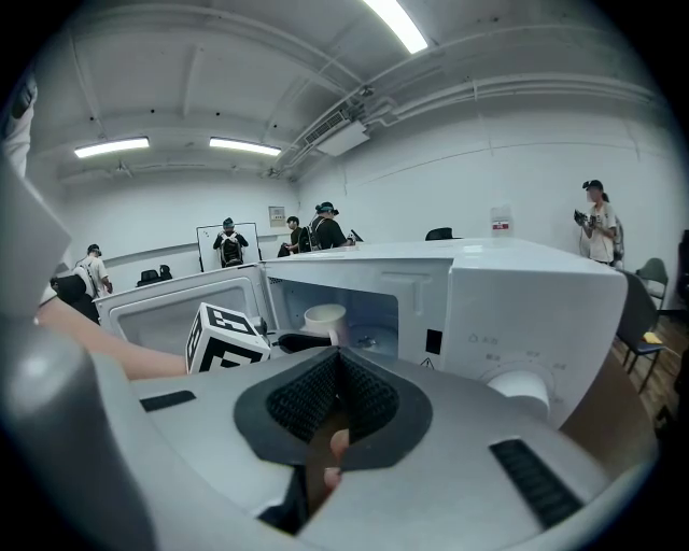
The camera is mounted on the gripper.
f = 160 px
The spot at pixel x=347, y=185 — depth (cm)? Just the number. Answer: 306.5
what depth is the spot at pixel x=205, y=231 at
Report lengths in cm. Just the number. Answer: 249.7
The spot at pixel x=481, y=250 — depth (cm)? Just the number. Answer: 11.2
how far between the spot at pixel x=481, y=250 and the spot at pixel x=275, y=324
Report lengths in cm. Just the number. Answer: 38.3
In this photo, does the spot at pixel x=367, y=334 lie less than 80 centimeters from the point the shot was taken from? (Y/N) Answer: Y
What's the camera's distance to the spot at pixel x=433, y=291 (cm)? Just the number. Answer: 10.6
